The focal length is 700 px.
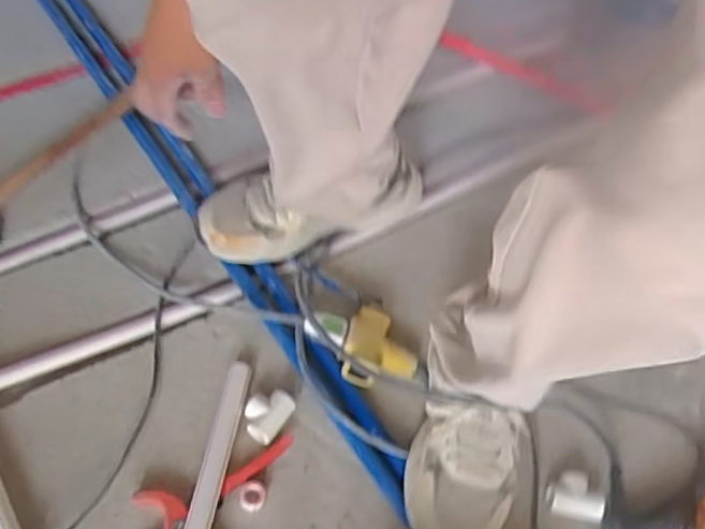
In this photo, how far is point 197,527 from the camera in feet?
2.144

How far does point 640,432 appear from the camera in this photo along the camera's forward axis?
0.854 meters

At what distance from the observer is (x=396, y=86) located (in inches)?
24.86

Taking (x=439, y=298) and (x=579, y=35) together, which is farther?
(x=579, y=35)

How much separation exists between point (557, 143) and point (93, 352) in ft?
2.482

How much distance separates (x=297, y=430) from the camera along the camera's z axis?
76.8 centimetres

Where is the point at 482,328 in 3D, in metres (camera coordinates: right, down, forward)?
(0.109, 0.056, 0.610)

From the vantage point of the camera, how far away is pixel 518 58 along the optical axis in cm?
115.0

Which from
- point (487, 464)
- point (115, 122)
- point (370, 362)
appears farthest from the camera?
point (115, 122)

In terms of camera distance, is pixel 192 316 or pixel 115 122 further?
pixel 115 122

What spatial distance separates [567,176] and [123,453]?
0.519m

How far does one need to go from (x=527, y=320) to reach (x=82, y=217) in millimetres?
622

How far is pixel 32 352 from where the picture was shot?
2.588 ft

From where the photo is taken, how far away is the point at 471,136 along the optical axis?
1.140m

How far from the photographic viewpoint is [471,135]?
3.739 feet

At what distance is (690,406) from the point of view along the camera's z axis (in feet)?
2.665

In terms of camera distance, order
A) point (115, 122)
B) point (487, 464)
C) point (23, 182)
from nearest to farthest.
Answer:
point (487, 464) < point (23, 182) < point (115, 122)

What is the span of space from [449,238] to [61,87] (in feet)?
2.042

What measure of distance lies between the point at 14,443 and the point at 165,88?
402mm

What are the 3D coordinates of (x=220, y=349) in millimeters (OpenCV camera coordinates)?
(-157, 101, 816)

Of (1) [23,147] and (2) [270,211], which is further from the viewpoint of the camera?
(1) [23,147]

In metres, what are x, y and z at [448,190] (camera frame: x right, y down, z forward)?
(0.143, -0.111, 1.112)

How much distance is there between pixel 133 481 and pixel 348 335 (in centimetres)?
28.7
